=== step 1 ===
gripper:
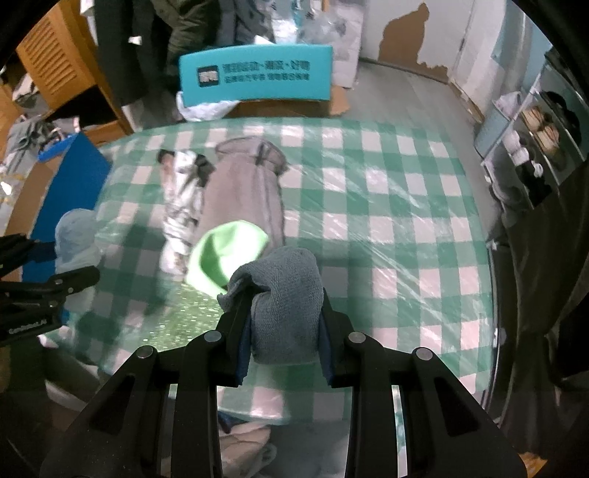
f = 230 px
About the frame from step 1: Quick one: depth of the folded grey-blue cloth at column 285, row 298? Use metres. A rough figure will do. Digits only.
0.10
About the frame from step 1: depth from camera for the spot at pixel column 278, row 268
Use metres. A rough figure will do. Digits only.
0.11
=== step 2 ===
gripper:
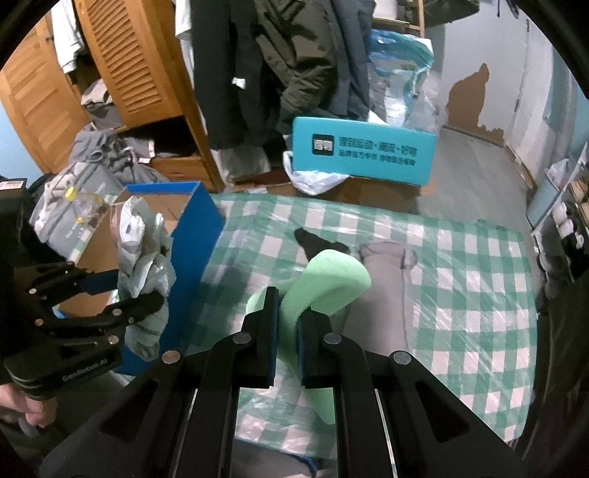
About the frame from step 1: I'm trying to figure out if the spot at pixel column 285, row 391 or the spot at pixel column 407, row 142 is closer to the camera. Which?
spot at pixel column 285, row 391
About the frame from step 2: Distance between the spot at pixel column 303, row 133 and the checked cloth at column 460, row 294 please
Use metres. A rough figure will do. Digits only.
0.46
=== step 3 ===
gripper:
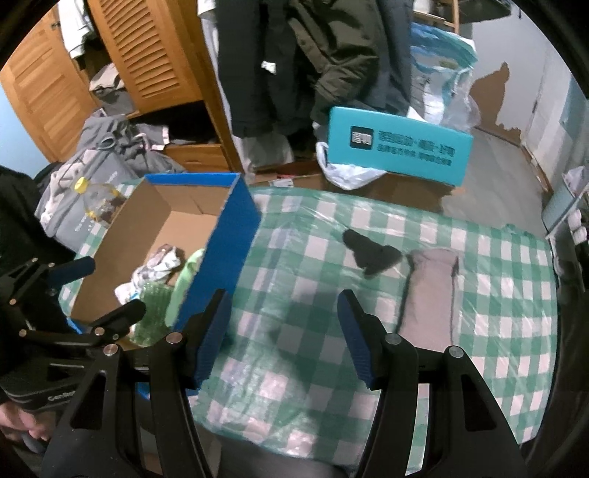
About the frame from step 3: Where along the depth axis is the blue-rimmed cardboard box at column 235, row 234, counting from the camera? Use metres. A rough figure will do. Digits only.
0.31
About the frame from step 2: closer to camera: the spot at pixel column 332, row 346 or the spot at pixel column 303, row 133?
spot at pixel column 332, row 346
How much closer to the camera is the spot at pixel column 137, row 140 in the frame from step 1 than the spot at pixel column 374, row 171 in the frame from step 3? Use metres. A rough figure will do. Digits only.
0.15
